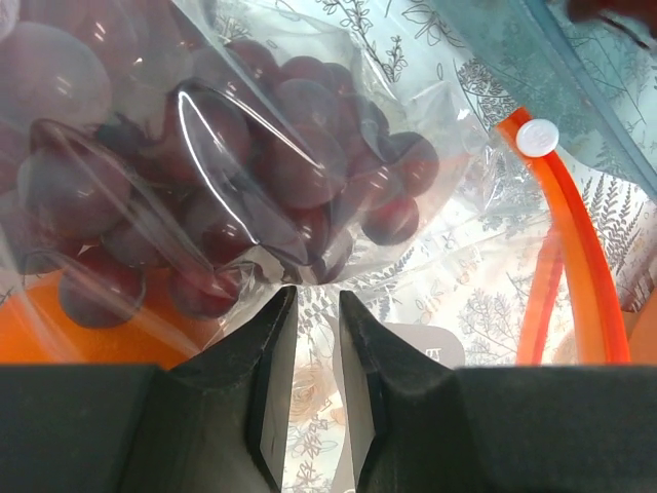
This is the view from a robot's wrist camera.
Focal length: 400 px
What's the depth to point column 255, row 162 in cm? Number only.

9.9

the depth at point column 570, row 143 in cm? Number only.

27.9

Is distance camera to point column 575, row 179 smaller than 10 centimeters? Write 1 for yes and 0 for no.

0

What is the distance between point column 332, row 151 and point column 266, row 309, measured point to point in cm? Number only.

4.9

